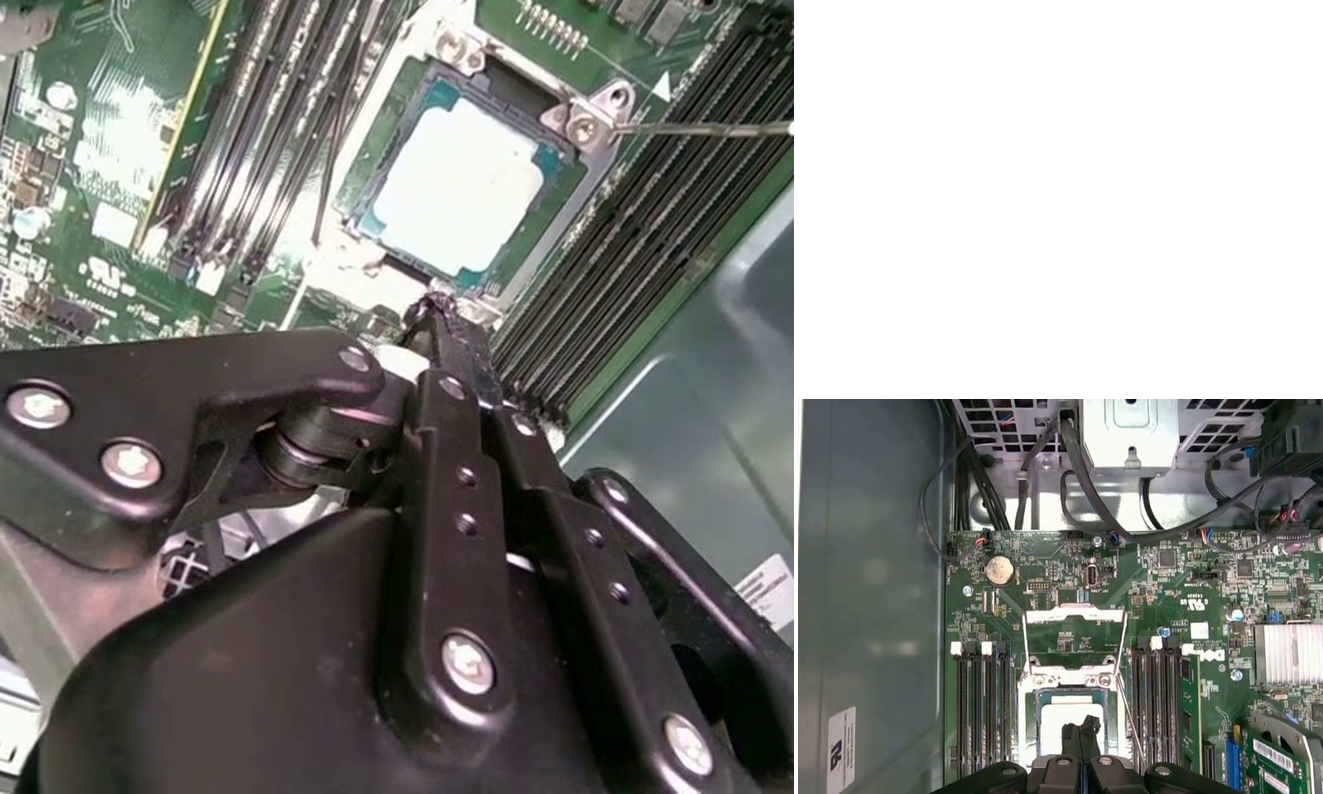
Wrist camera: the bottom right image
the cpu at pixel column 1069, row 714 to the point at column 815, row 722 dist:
15 centimeters
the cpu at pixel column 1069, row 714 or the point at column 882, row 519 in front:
the point at column 882, row 519
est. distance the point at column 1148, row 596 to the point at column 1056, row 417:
14 centimeters
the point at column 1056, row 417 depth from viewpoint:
21 centimeters
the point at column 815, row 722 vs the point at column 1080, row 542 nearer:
the point at column 815, row 722
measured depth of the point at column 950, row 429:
24 centimeters
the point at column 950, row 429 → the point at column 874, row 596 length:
16 centimeters
